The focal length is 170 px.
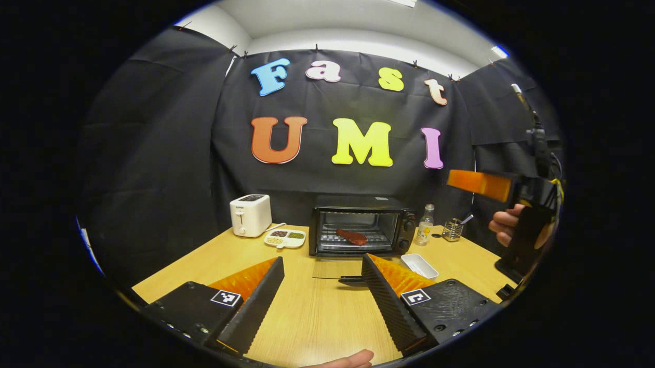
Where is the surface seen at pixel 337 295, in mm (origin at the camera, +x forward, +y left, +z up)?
(307, -25, -298)

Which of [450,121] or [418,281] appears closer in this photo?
[418,281]

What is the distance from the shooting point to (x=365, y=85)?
0.818 metres

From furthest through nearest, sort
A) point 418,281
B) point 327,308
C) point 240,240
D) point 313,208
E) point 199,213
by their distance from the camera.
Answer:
1. point 199,213
2. point 240,240
3. point 313,208
4. point 327,308
5. point 418,281

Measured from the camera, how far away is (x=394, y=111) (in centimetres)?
83.8

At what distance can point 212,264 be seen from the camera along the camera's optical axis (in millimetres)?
343

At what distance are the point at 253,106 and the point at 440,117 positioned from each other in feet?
3.790

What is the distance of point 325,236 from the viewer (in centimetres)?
54.9

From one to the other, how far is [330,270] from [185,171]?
79.1 cm

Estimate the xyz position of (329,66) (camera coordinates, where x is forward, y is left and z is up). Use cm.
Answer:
(80.0, -1.9, 85.1)

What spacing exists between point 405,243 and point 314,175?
555mm

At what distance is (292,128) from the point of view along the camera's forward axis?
81.8 centimetres

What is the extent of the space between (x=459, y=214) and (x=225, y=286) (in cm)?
125.3

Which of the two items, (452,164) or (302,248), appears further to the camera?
(452,164)

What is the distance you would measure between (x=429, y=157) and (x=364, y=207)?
663 millimetres

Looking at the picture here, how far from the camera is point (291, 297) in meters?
0.288

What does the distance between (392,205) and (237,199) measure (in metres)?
0.580

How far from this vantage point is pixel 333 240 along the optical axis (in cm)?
52.3

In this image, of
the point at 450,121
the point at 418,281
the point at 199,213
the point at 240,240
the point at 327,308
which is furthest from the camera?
the point at 450,121

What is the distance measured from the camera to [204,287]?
2.28 inches

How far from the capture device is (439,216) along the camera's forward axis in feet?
2.792

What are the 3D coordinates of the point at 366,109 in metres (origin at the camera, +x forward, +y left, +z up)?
(0.836, -0.222, 0.478)
